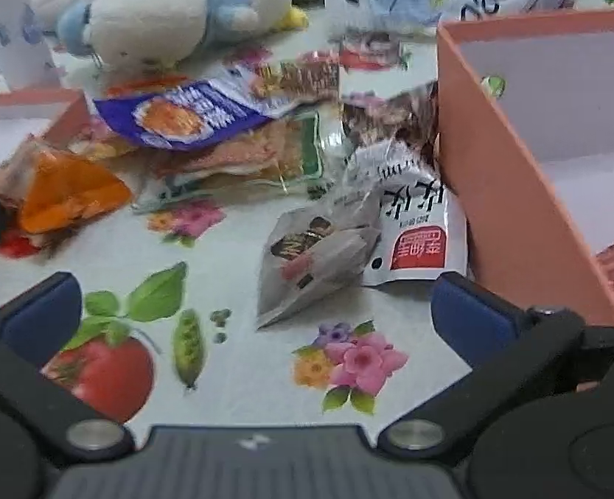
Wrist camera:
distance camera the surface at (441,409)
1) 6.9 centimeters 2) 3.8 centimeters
1) 6.9 centimeters

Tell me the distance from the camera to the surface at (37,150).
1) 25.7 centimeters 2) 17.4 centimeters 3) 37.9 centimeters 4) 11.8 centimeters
3) 37.9 centimeters

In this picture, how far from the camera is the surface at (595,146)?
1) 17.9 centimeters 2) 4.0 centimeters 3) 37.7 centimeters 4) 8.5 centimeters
3) 37.7 centimeters

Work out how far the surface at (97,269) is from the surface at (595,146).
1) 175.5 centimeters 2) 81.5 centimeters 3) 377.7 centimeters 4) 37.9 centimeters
4) 37.9 centimeters

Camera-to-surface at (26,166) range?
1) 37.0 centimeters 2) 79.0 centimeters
1) 37.0 centimeters

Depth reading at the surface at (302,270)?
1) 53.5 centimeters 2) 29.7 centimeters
2) 29.7 centimeters

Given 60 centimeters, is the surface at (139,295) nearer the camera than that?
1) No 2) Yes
2) Yes

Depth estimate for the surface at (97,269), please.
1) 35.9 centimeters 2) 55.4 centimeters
1) 35.9 centimeters

